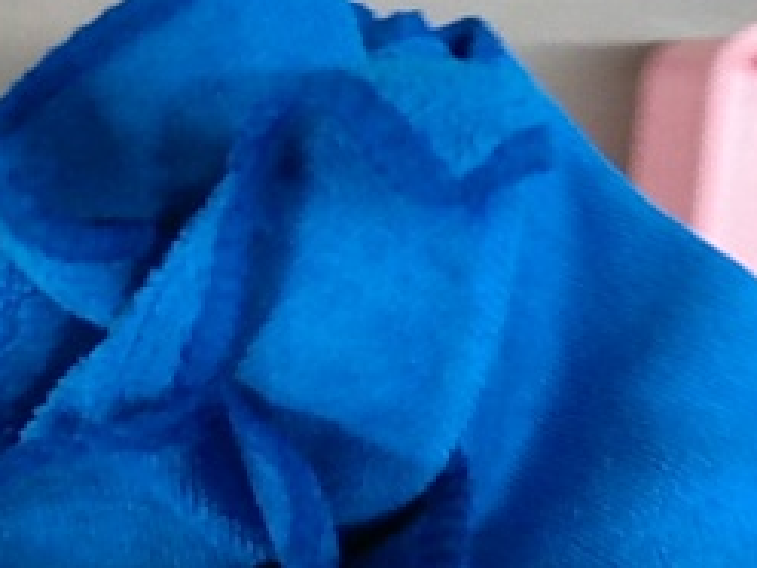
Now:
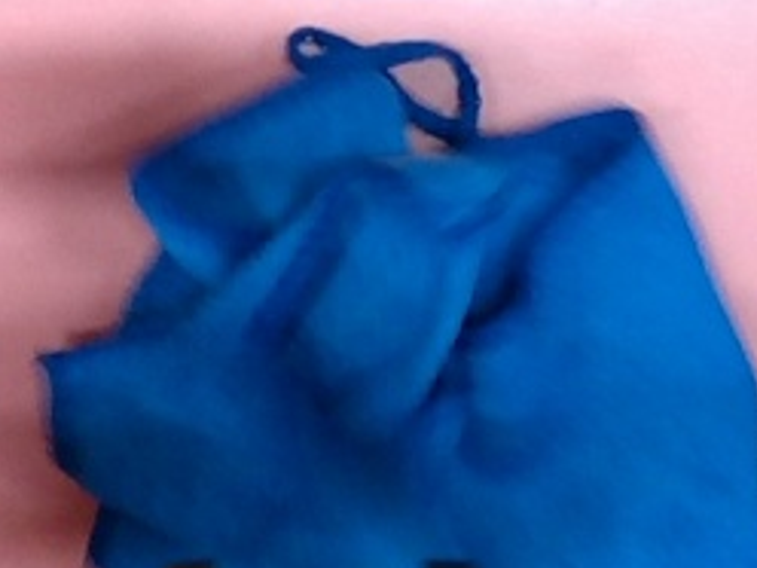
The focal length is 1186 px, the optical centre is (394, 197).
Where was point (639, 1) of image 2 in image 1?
out of view
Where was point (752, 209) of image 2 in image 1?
out of view
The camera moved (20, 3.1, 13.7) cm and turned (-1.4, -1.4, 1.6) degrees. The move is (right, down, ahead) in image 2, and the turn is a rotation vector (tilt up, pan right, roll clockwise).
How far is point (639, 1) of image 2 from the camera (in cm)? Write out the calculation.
Same point in image 1: out of view, so can't triangulate
Depth by eye ≈ 24.2 cm
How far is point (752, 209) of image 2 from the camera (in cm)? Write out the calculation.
Same point in image 1: out of view, so can't triangulate
Depth by eye ≈ 25.3 cm
